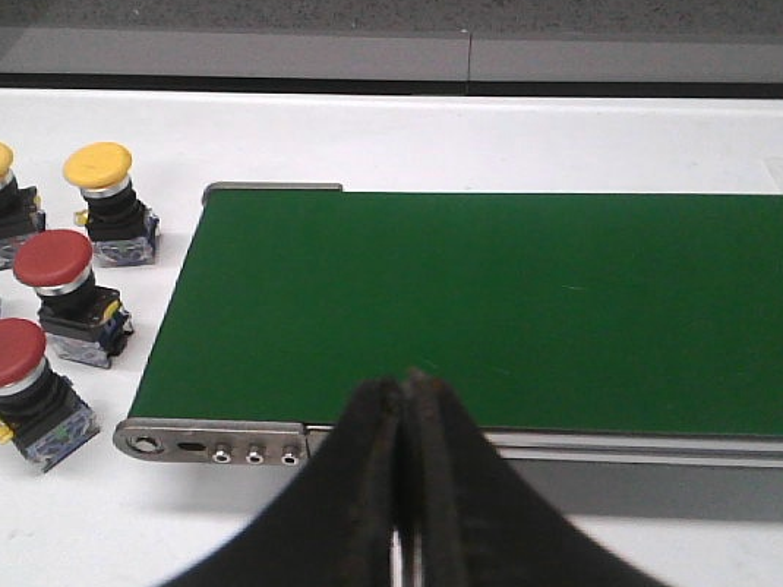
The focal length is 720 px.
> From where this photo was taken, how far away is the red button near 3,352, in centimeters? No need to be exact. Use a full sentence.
Looking through the camera, the red button near 3,352 is about 32 centimeters away.
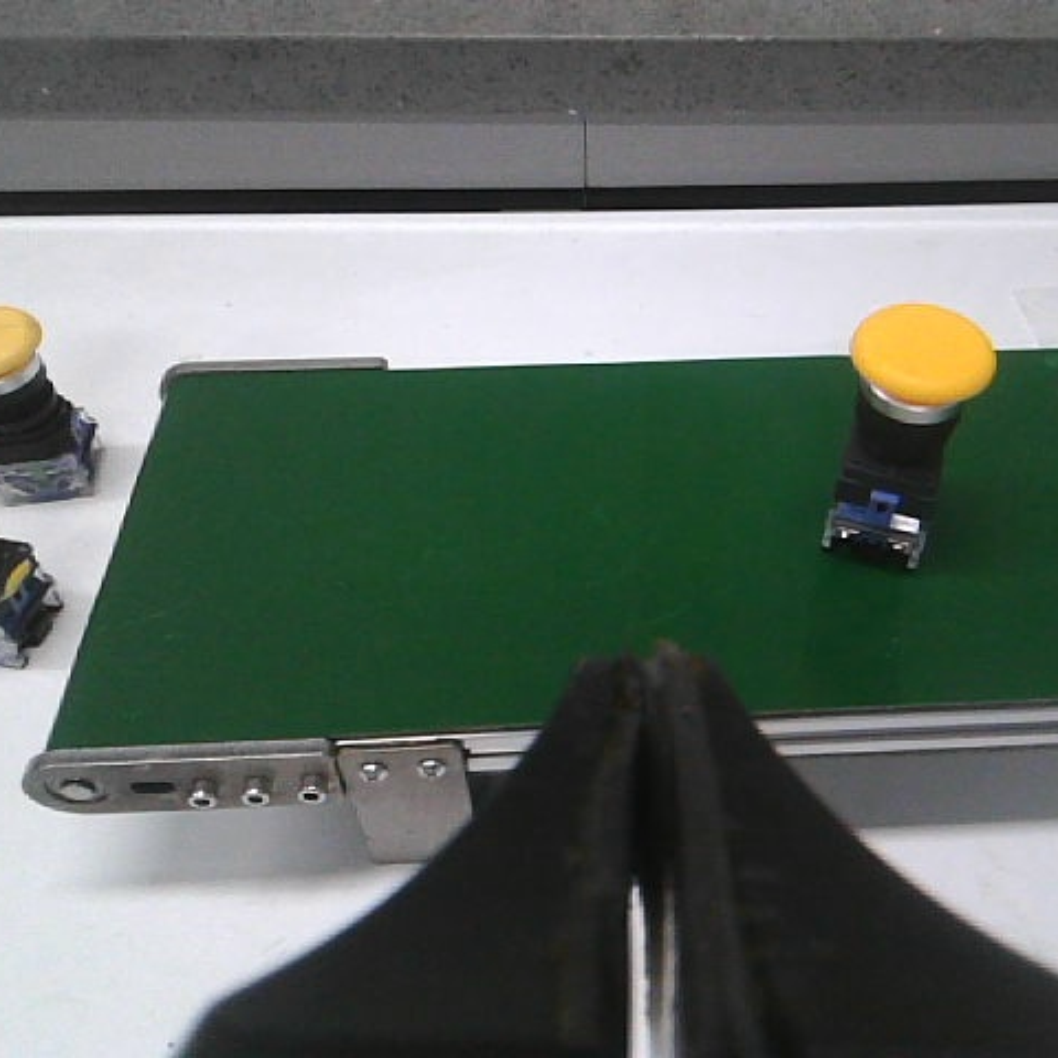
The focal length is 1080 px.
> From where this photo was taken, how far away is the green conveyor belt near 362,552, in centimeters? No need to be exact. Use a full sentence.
Looking through the camera, the green conveyor belt near 362,552 is about 34 centimeters away.
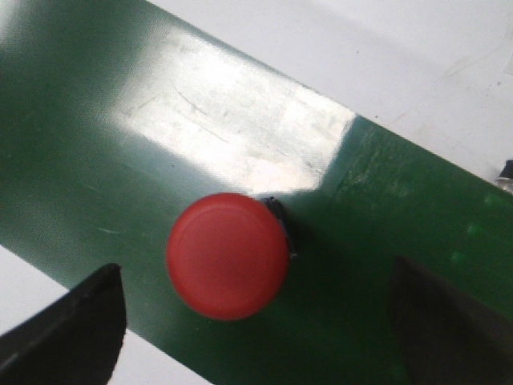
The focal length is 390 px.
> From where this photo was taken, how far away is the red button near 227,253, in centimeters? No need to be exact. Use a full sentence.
Looking through the camera, the red button near 227,253 is about 12 centimeters away.
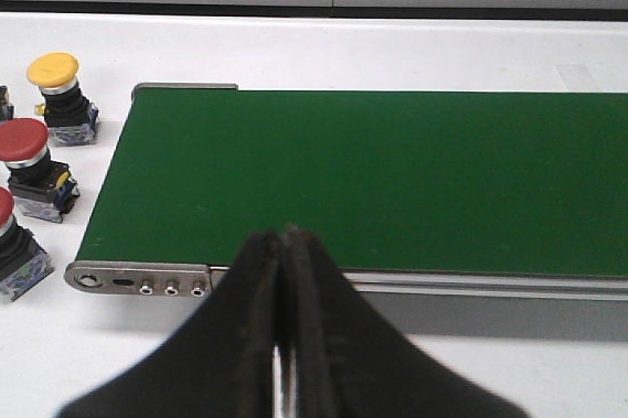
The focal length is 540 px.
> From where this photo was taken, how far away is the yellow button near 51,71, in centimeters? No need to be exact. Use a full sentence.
Looking through the camera, the yellow button near 51,71 is about 41 centimeters away.
